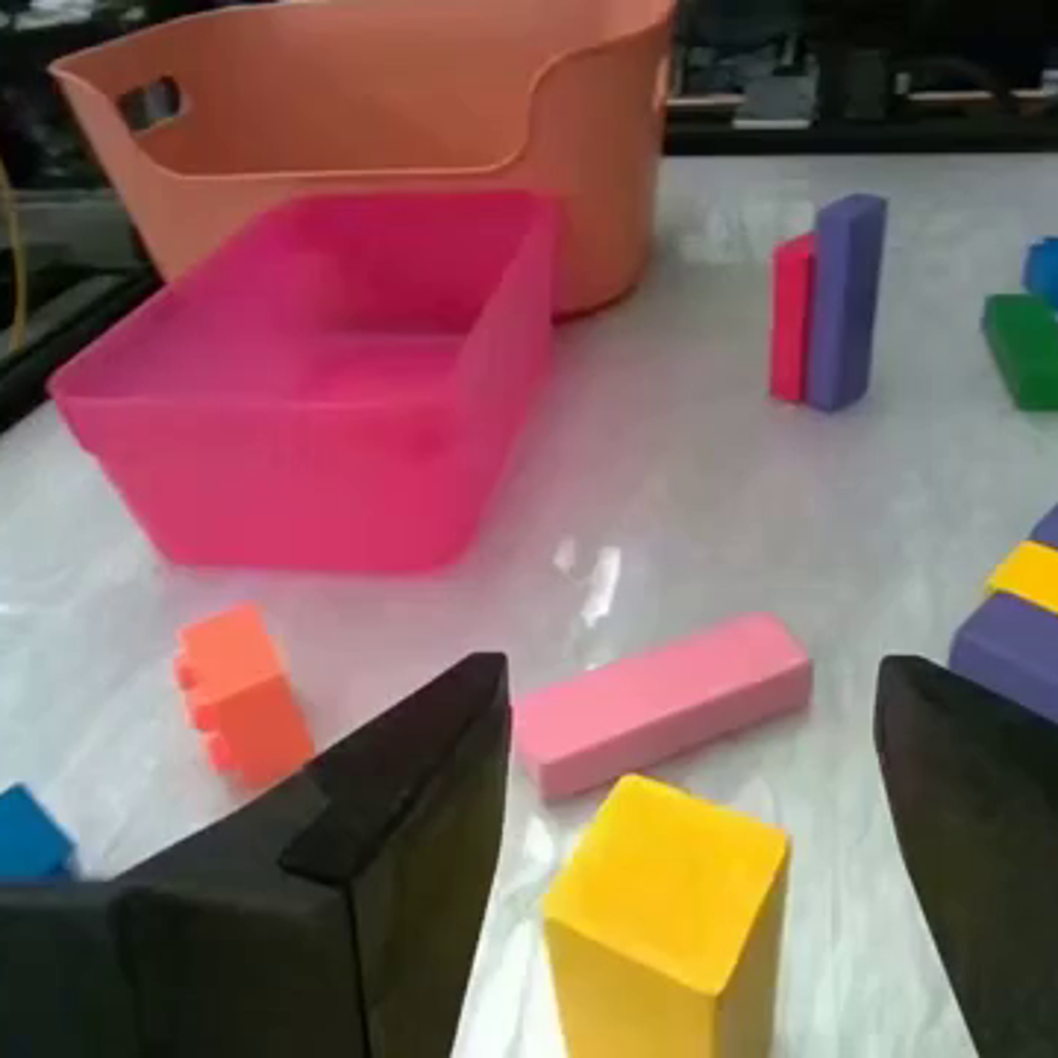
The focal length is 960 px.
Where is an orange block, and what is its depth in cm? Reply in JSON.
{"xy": [245, 692], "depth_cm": 22.6}
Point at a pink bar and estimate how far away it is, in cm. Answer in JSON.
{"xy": [659, 700], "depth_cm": 23.4}
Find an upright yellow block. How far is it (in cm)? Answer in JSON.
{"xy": [659, 900], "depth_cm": 13.7}
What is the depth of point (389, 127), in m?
0.553
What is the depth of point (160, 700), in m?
0.268
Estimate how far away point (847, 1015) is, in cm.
18.6
